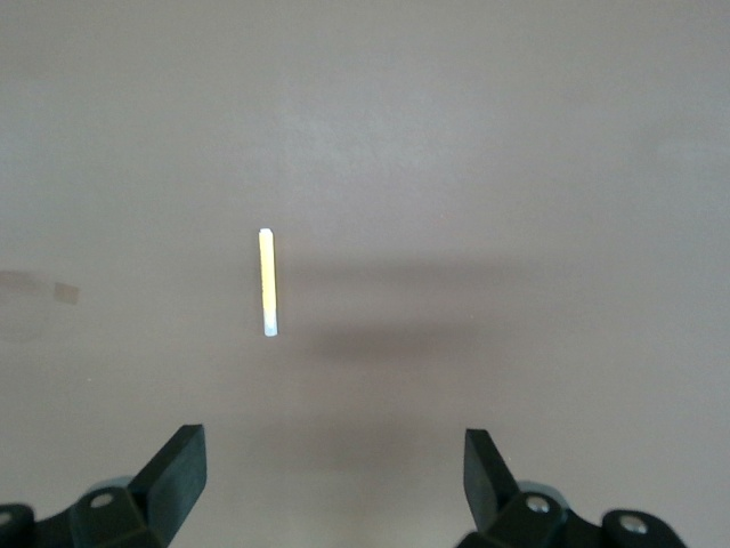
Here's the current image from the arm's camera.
how far apart point (x=602, y=325) and point (x=111, y=46)
Measure in centimeters. -> 68.1 cm
how far apart point (x=282, y=220) and point (x=431, y=184)
Measure in centimeters. -> 18.5 cm
how far apart point (x=608, y=80) and point (x=330, y=324)
Measure in centimeters. -> 44.0 cm
Give the depth of point (x=431, y=184) relative to the camera. Measure in centimeters. -> 53.0 cm
Please verify whether the lens is less than 100 cm from point (x=608, y=80). Return a boolean. -> true
Looking at this photo, what's the depth of point (x=602, y=325)? Measure in centimeters. -> 55.9 cm
distance from camera to point (x=282, y=220)? Measure in centimeters. -> 53.6 cm
Give the depth of point (x=111, y=46) relative to the camera. Measure in centimeters. -> 50.2 cm
